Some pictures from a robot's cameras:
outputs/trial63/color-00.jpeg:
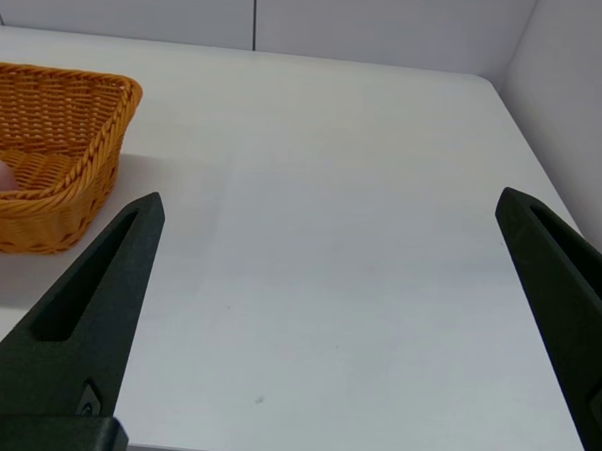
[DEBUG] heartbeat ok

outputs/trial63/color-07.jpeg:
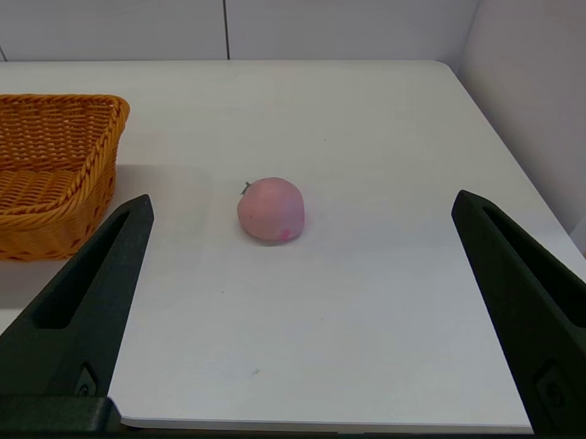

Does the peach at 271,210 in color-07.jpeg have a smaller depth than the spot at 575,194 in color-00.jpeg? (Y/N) Y.
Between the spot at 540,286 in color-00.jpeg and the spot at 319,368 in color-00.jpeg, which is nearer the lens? spot at 540,286 in color-00.jpeg
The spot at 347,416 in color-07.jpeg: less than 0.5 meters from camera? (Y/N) Y.
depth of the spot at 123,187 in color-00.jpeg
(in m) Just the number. 0.394
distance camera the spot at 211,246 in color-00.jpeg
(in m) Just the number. 0.349
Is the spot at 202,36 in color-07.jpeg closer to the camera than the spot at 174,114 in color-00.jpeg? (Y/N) N.
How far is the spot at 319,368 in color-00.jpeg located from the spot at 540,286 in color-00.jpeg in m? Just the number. 0.196
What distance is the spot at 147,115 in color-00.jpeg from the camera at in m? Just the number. 0.492
